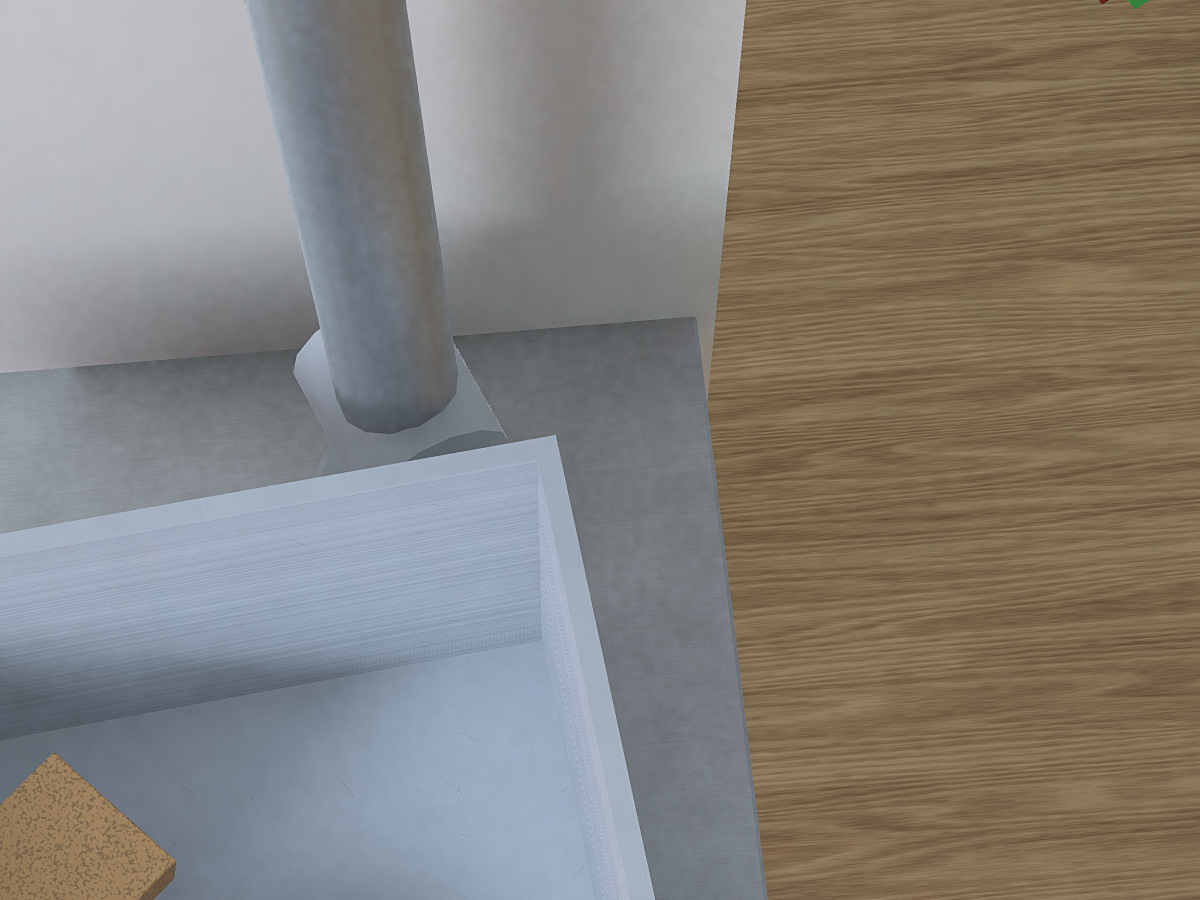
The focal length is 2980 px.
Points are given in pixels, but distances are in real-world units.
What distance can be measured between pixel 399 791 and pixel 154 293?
0.900 ft

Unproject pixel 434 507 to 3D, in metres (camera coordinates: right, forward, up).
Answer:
(-0.072, 1.301, -0.025)

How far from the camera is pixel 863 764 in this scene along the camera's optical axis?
2423 millimetres

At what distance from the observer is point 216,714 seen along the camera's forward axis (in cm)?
145.7

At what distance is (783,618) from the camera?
2475mm

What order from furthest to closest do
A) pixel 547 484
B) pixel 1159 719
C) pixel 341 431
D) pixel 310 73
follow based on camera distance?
pixel 1159 719
pixel 341 431
pixel 547 484
pixel 310 73

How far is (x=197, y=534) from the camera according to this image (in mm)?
1277

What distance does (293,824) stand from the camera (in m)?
1.434

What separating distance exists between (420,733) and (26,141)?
0.346 metres

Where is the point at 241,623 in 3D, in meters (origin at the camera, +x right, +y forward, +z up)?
(-0.166, 1.377, -0.080)

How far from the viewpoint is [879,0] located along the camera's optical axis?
2.728 meters

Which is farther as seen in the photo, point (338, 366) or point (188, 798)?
point (188, 798)

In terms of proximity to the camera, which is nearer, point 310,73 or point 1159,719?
point 310,73

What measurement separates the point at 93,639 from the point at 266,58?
38.4cm

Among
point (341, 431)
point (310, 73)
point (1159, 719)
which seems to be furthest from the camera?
point (1159, 719)

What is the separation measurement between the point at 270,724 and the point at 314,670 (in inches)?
1.38

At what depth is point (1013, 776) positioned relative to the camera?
2.420 metres

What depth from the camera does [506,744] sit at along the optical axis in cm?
145.2

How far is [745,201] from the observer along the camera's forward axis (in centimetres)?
263.9

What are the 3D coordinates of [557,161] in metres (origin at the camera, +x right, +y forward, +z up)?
(-0.020, 1.394, 0.135)

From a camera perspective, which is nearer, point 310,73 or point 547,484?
point 310,73

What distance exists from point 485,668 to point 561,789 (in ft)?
0.239

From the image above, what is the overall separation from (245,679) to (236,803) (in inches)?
2.36
